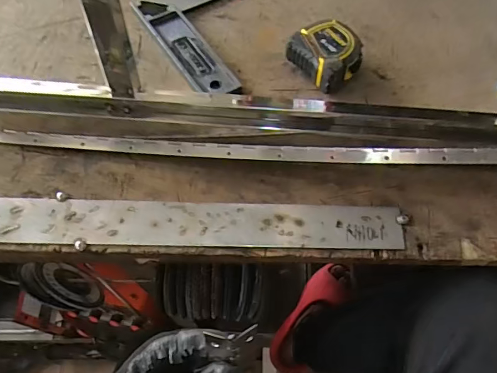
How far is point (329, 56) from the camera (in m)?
0.44
